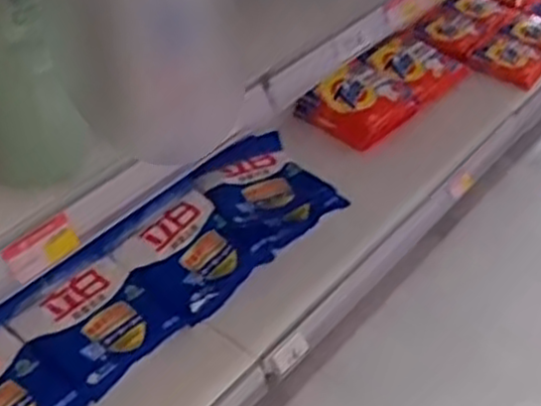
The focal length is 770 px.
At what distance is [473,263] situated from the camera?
1625 millimetres

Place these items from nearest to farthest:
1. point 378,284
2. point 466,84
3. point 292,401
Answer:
1. point 292,401
2. point 378,284
3. point 466,84

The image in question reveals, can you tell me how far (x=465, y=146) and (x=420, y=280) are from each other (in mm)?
290

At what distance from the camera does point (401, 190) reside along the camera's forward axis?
60.40 inches

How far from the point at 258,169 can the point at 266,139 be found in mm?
88

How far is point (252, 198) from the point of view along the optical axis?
1.364m

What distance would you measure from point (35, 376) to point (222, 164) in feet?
1.728

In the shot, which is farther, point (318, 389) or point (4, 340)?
point (318, 389)

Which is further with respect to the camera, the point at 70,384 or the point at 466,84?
the point at 466,84

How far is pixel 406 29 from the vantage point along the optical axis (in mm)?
1739

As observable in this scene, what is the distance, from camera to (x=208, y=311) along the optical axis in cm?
122.6

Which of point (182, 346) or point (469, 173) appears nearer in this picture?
point (182, 346)

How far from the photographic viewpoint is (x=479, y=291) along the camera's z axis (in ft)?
5.413

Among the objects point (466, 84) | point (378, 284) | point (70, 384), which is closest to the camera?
point (70, 384)

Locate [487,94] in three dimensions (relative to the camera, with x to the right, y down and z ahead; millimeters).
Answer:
(465, -232, 1674)

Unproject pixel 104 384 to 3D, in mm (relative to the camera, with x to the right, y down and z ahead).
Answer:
(-238, 261, 1099)

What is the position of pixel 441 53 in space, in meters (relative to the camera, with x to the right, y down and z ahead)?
(0.387, -0.340, 1.770)

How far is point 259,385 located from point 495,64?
96.2cm

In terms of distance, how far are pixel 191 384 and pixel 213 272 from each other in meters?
0.192

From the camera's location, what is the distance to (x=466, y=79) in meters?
1.699

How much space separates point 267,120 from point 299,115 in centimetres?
7.3

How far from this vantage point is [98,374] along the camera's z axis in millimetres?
1105

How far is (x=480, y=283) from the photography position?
1.688 meters
